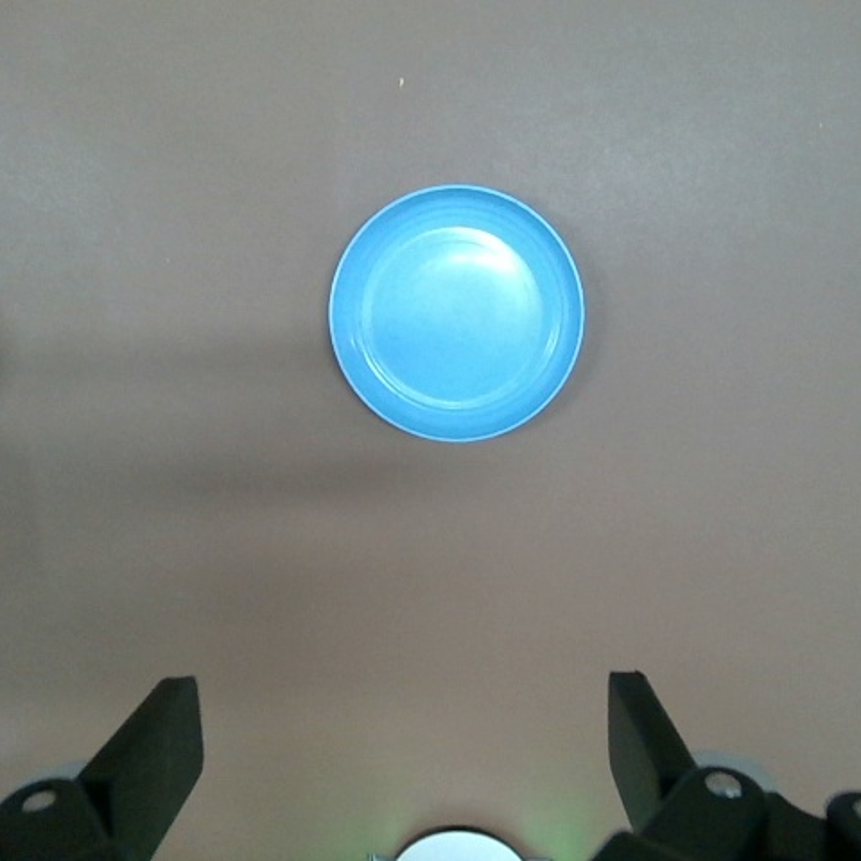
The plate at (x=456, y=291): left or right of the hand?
Hmm, right.
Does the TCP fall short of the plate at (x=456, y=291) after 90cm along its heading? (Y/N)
N.
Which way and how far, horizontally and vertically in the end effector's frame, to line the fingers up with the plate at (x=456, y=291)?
Move 1.9cm right and 12.5cm up.
